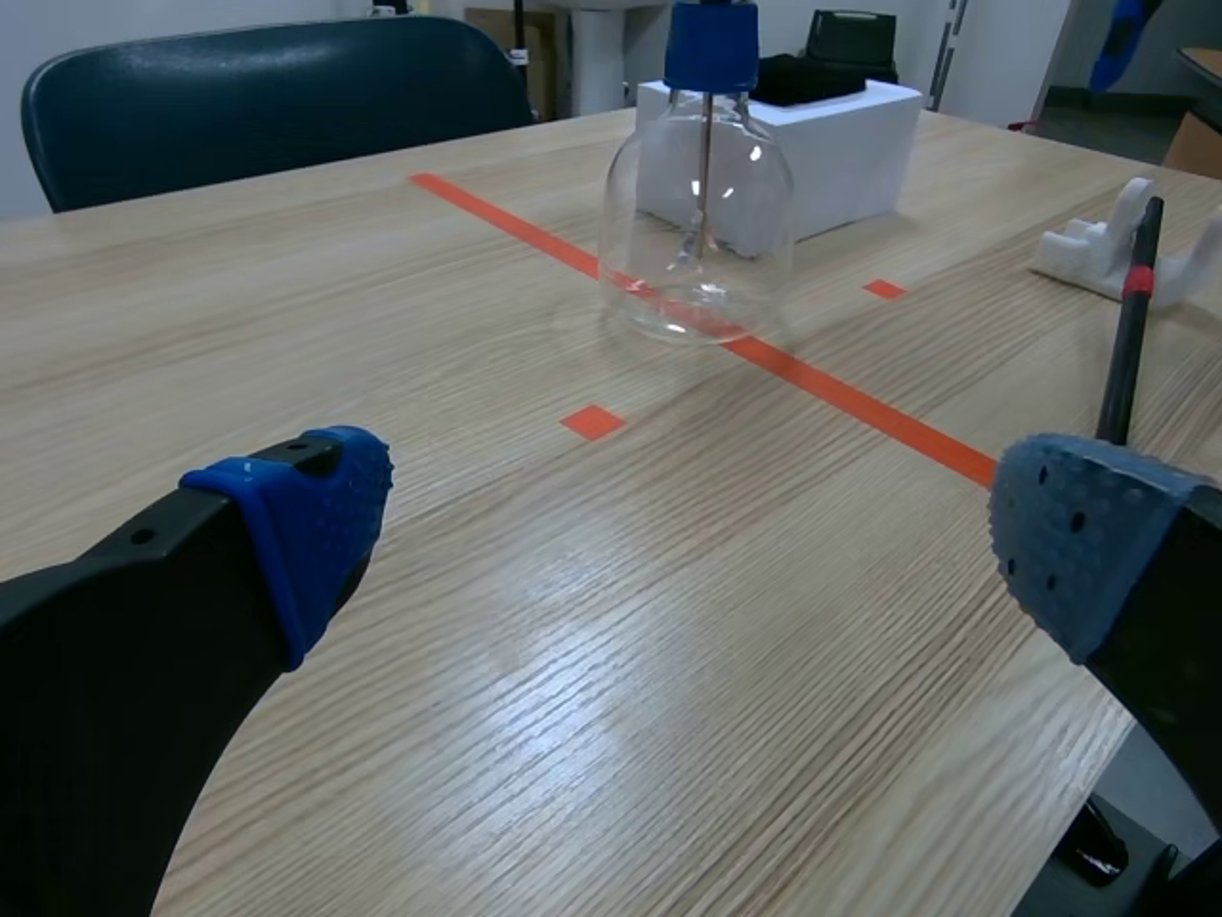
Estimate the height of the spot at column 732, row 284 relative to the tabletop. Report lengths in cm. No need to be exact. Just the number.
3

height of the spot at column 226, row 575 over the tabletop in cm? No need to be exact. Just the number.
12

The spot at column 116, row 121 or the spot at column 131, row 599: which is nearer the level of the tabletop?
spot at column 116, row 121

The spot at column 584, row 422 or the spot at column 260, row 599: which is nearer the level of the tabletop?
spot at column 584, row 422

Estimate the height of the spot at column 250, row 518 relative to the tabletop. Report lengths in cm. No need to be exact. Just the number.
12

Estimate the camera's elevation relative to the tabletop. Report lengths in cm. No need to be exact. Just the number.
18

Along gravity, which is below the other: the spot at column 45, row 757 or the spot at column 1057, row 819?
spot at column 1057, row 819

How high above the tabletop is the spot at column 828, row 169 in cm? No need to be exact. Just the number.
4

